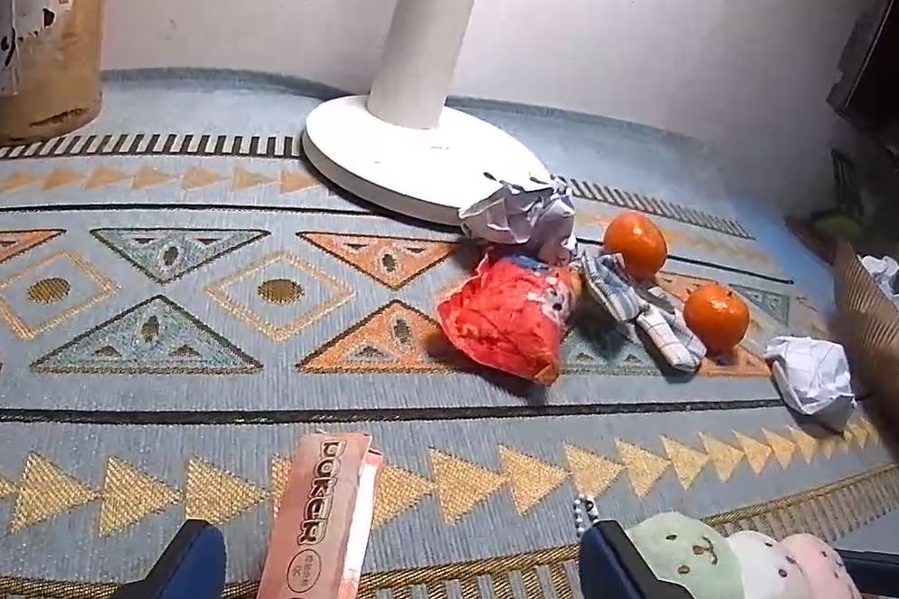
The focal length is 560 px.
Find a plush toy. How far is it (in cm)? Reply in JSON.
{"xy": [684, 553], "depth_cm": 14.9}
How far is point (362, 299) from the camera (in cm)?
23.7
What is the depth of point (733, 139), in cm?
46.8
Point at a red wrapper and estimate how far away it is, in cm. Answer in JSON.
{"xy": [507, 312], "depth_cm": 22.2}
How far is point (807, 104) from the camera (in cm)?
43.5
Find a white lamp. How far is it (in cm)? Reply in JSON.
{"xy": [417, 157], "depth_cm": 30.9}
